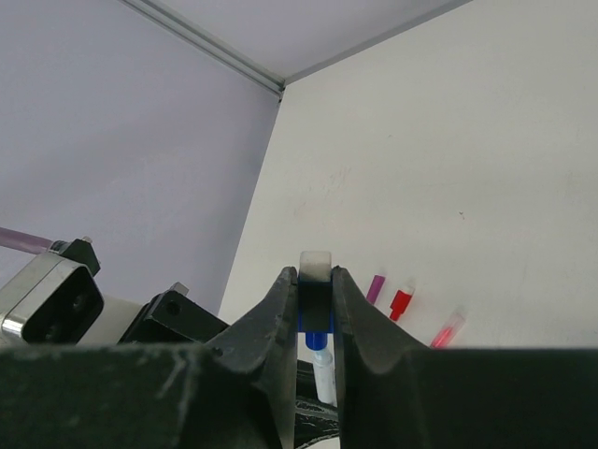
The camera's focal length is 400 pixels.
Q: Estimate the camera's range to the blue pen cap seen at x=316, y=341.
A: 15.5 cm
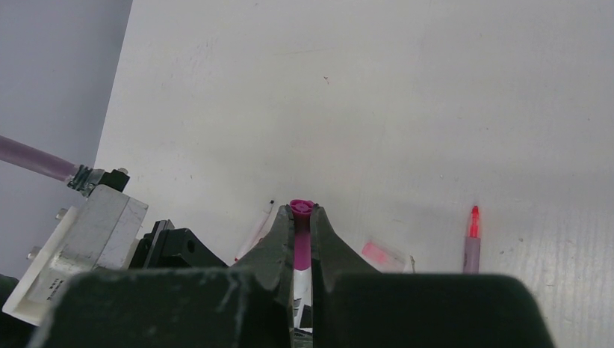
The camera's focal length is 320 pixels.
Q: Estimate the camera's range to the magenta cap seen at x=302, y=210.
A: 13.6 cm
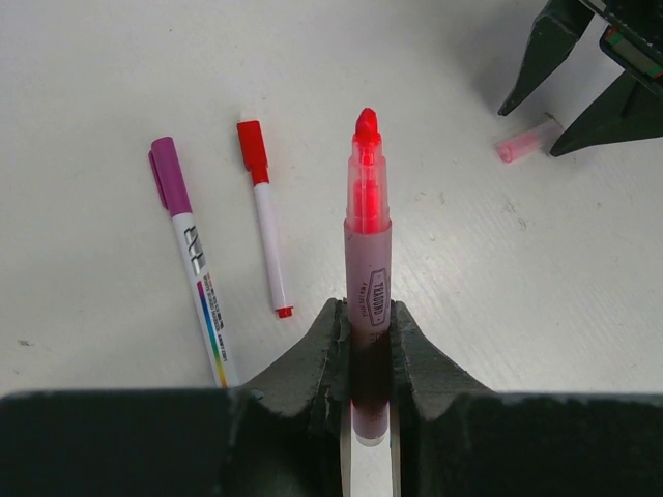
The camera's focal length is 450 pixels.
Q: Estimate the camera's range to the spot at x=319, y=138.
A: 25.7 cm
